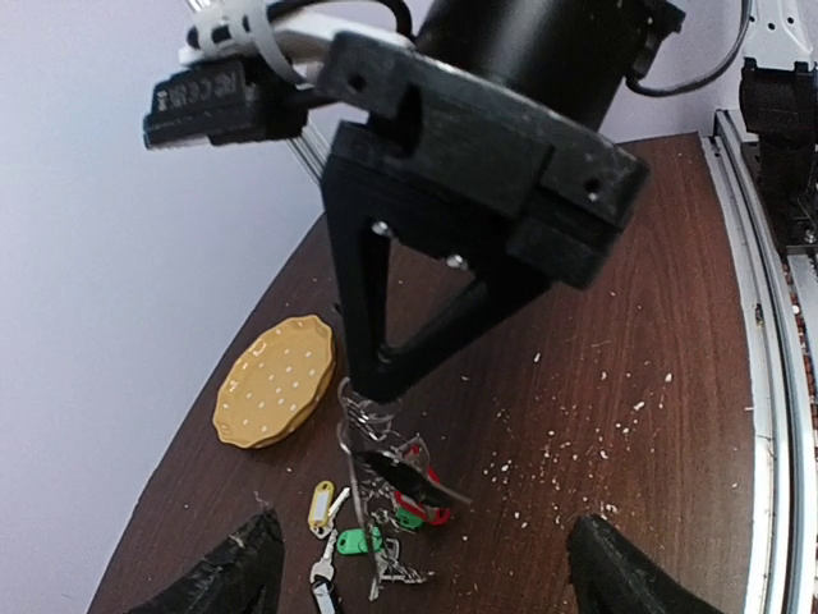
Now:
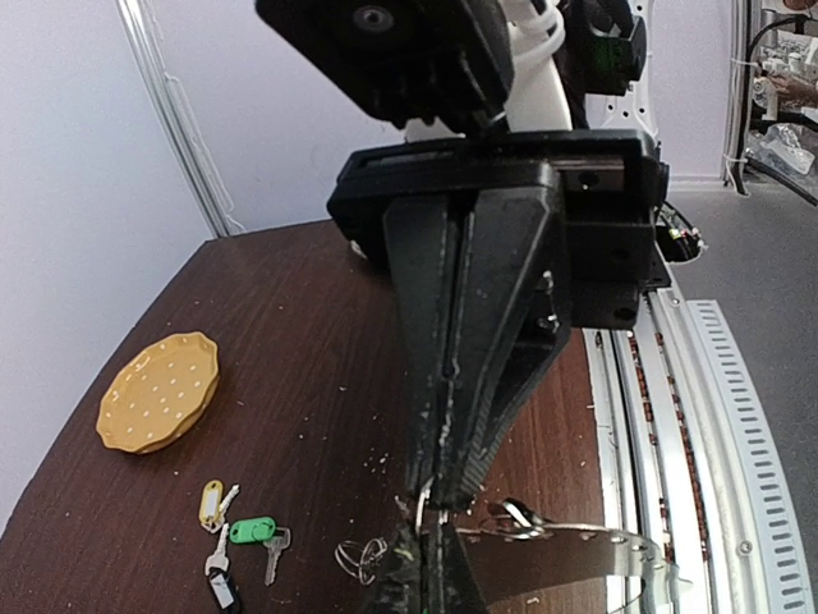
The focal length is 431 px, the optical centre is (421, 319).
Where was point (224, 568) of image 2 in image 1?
[328, 577]
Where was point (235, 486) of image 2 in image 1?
[346, 489]
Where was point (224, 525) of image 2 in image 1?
[332, 530]
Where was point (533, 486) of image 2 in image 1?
[674, 511]
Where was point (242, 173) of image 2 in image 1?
hidden
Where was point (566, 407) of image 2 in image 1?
[721, 408]
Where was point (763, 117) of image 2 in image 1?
out of view
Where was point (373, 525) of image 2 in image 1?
[489, 544]
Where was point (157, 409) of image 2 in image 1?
[272, 401]
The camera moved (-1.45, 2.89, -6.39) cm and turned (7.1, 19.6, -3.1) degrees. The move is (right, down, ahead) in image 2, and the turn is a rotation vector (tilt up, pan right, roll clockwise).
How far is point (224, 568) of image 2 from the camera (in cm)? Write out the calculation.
Match in image 1: (328, 577)
Lens distortion: too large to triangulate
Depth ~ 29.8 cm
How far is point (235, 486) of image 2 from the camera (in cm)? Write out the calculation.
Match in image 1: (346, 489)
Lens distortion: too large to triangulate
Depth ~ 36.2 cm
